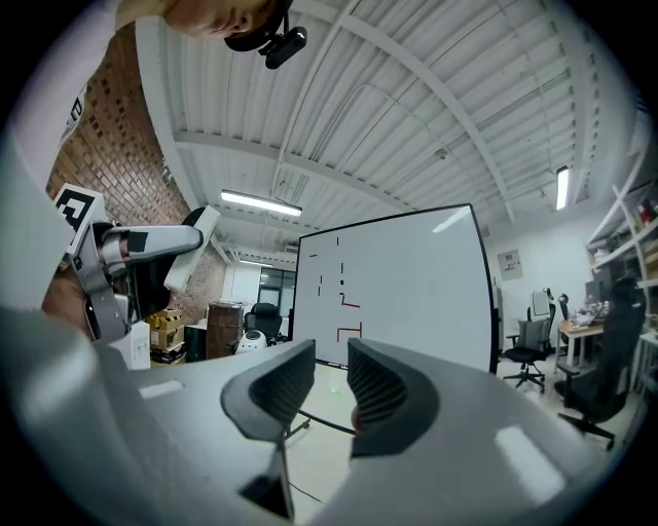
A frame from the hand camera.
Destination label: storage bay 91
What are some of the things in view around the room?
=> Whiteboard, office chairs, ceiling lights, shelves, boxes, a person
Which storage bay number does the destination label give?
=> The label gives storage bay 91.
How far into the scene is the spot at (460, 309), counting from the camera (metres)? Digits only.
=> 0.59
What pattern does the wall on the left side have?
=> Brown brickwork
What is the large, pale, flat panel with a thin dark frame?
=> A whiteboard
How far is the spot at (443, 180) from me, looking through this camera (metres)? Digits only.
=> 1.88
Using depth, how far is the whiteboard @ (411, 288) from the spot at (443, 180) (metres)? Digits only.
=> 2.21
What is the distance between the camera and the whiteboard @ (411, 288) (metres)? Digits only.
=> 0.74
